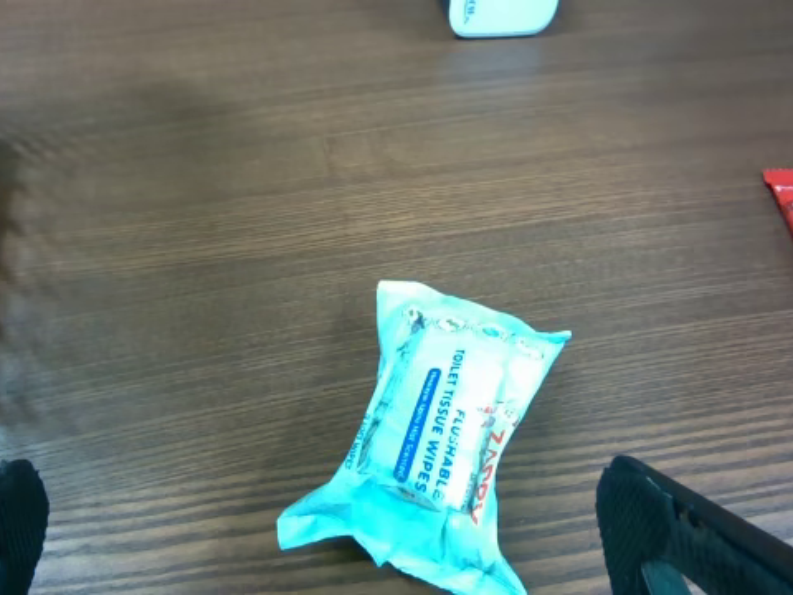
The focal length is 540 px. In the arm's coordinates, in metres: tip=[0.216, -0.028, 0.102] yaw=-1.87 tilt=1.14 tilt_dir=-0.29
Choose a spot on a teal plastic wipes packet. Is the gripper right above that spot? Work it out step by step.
Teal plastic wipes packet: pixel (407, 498)
Going straight down, the gripper lands: below the picture
Gap right in the picture ≈ 0.026 m
Gap up in the picture ≈ 0.025 m
Picture right, in the arm's axes = (cos(yaw), sin(yaw)) = (cos(-1.87), sin(-1.87)) = (-0.295, -0.956)
Picture up, in the arm's axes = (-sin(yaw), cos(yaw)) = (0.956, -0.295)
Move = gap right × picture right + gap up × picture up = 0.026 × (-0.295, -0.956) + 0.025 × (0.956, -0.295) = (0.016, -0.032) m
Goal = tip + move = (0.216, -0.028) + (0.016, -0.032) = (0.232, -0.060) m
Distance to move = √(0.016² + (-0.032)²) = 0.036 m
Lined up (within 0.02 m)? 0.036 ≥ 0.02, so no
